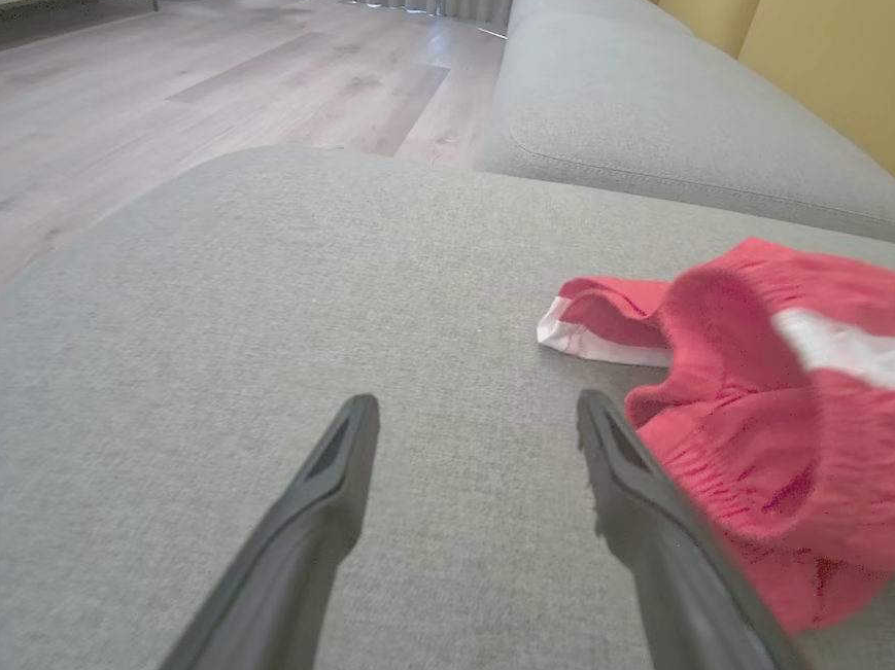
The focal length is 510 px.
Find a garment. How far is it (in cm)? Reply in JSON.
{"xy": [885, 420], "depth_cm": 13.3}
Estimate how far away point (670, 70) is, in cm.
83.4
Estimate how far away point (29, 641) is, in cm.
13.4
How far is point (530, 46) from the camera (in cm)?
96.0
